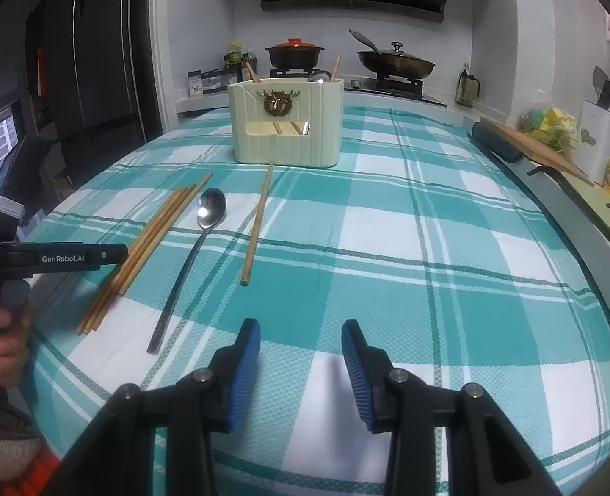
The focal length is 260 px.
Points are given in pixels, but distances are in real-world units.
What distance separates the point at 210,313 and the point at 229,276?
36mm

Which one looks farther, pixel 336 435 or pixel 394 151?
pixel 394 151

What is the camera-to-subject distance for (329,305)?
0.573 ft

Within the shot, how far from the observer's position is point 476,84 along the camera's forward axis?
0.814 meters

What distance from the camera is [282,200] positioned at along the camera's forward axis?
11.13 inches

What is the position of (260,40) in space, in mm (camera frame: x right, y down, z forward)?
(-227, -1098, 1032)

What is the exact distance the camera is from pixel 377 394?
0.071m

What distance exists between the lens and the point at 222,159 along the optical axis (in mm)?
391

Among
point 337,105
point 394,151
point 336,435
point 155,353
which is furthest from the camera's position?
point 394,151

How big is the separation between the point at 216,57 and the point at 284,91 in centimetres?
103.9

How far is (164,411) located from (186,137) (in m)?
0.611

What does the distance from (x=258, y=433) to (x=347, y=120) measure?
2.143 ft

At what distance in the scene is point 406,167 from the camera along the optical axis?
0.368m

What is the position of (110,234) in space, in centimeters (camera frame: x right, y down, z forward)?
(-22.5, -1.7, 24.1)

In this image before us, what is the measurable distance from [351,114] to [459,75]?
0.813 m

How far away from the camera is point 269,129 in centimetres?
33.1

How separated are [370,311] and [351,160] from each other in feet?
0.907

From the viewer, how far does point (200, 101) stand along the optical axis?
2.552ft

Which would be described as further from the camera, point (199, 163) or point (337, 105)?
point (199, 163)

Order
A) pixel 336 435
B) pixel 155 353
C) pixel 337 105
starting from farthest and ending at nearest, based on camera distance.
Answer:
pixel 337 105, pixel 155 353, pixel 336 435

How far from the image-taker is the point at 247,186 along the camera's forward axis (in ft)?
1.025

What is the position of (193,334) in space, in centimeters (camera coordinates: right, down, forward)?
(-7.3, 5.7, 15.3)

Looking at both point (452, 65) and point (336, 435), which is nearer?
point (336, 435)
